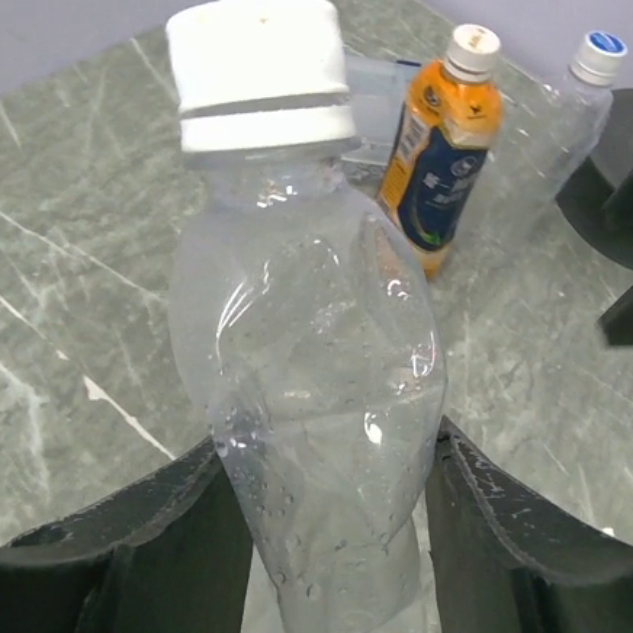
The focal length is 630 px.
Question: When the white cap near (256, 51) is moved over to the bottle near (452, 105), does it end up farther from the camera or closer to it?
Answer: farther

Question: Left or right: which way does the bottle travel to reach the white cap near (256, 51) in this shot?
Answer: left

